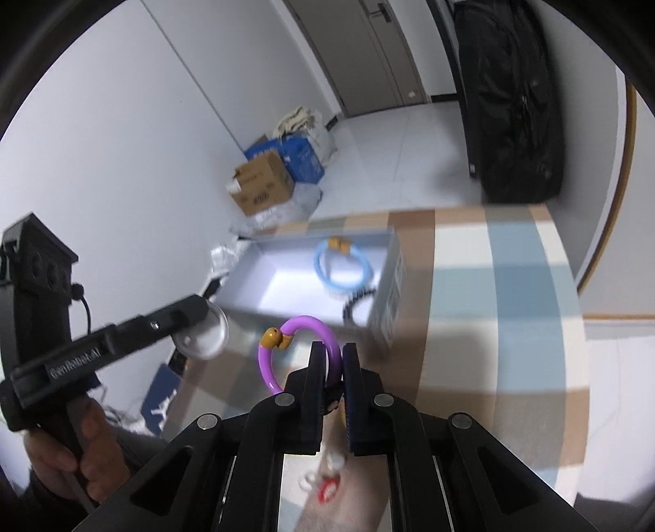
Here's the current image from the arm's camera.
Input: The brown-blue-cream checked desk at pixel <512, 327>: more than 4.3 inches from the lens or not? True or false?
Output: True.
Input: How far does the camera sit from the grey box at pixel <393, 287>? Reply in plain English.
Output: Relative to the camera, the grey box at pixel <393, 287> sits at a depth of 8.4 inches.
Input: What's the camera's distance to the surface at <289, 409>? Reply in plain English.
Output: The camera is separated from the surface at <289, 409> by 2.9 inches.
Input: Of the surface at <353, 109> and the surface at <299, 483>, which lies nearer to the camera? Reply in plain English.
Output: Of the surface at <353, 109> and the surface at <299, 483>, nearest the camera position is the surface at <299, 483>.
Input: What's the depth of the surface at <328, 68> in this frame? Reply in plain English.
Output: The range from the camera to the surface at <328, 68> is 67.6 inches.
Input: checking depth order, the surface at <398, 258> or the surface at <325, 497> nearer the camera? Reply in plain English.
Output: Measured from the camera, the closer of the surface at <398, 258> and the surface at <325, 497> is the surface at <325, 497>.
